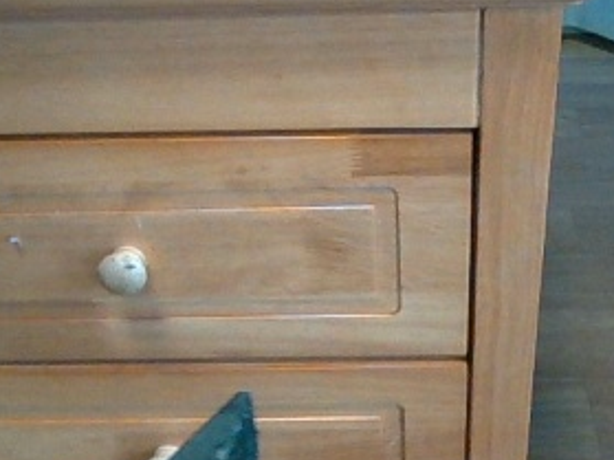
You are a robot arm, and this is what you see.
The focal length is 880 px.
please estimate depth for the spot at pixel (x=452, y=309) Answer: 49.3 centimeters
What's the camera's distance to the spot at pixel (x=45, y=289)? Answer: 50.8 centimeters
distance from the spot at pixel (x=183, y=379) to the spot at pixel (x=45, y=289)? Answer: 9.6 centimeters
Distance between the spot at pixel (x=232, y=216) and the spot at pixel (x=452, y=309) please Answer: 13.4 centimeters
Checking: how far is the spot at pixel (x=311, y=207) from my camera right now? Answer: 46.4 centimeters
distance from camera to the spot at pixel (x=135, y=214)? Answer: 47.6 centimeters
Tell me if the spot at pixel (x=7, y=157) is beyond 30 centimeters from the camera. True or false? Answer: true
